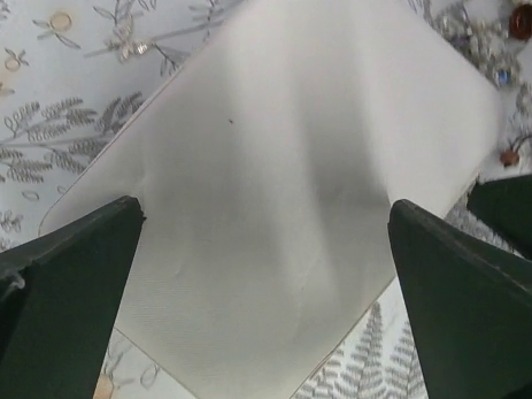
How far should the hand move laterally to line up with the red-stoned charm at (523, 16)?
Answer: right 127 mm
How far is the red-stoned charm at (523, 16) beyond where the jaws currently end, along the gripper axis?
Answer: roughly 107 mm
